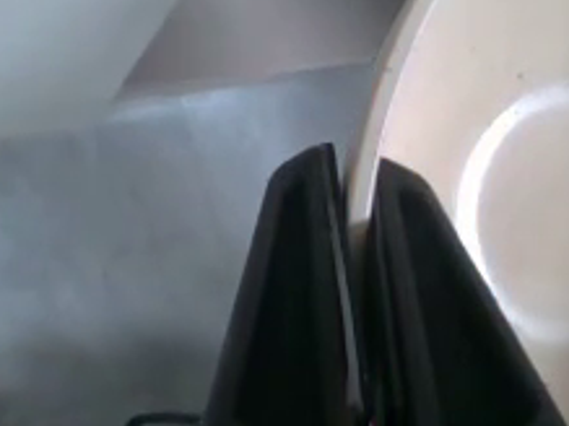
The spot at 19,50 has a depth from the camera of 0.496 metres.
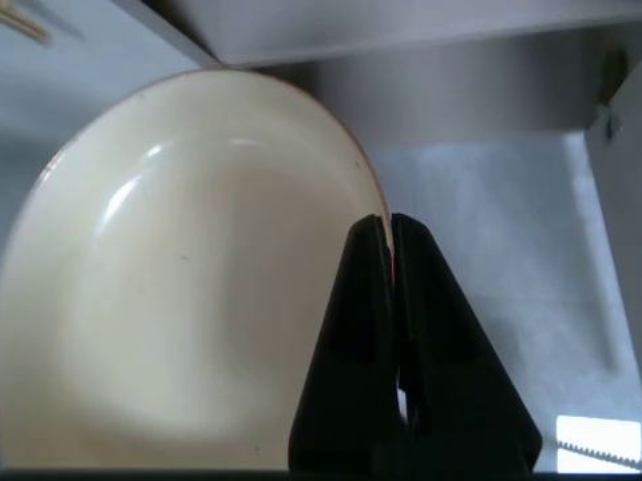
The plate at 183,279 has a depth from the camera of 0.171 metres.
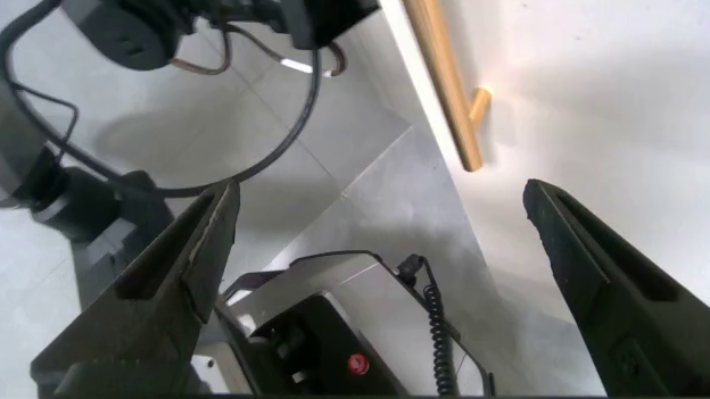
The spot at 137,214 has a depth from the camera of 0.563 metres.
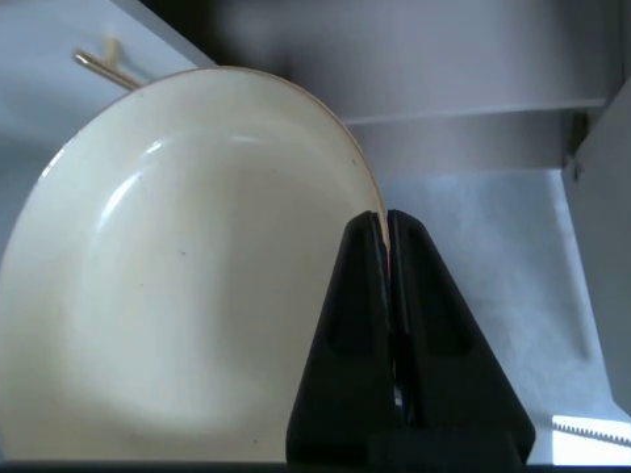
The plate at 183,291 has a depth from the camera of 0.173 metres.
